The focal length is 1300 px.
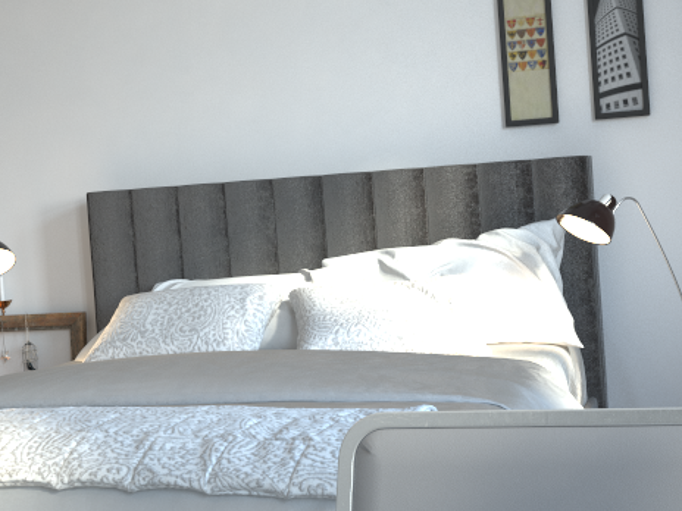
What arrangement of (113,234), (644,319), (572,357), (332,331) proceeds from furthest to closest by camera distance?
(113,234), (644,319), (572,357), (332,331)

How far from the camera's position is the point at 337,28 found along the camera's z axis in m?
4.26

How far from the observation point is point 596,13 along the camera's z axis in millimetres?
4008

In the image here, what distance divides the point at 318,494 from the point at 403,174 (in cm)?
211

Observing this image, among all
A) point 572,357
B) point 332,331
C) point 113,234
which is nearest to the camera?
point 332,331

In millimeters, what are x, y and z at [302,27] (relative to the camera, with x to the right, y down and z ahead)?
(-129, -758, 4299)

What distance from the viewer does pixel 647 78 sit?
3.97 m

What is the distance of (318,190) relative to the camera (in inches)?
164

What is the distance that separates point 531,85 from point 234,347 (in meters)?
1.31

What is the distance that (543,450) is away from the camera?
114 cm

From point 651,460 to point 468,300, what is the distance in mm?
2499

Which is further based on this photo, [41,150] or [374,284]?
[41,150]

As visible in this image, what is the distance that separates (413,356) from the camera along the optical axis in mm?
3152

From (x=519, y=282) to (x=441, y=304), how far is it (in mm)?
301

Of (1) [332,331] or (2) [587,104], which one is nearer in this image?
(1) [332,331]

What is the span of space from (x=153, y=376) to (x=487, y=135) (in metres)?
1.59

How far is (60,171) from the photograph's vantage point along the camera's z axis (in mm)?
4595

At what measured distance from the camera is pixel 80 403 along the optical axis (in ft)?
9.85

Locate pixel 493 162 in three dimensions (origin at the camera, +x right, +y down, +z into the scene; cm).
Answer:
(46, -29, 398)

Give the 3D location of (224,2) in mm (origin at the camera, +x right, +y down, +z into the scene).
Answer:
(-395, -857, 4372)

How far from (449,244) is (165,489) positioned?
1889mm

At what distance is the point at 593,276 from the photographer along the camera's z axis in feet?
12.9
